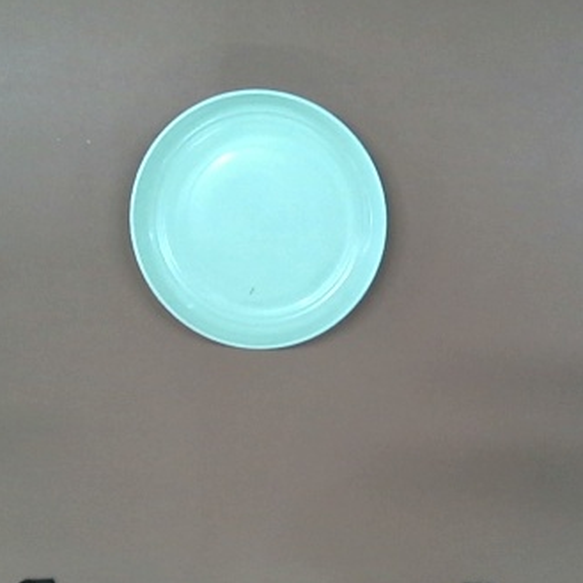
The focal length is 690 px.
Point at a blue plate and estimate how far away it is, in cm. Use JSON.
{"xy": [257, 206], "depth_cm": 54.8}
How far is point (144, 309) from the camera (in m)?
0.57
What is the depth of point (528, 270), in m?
0.56
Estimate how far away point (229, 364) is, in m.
0.58
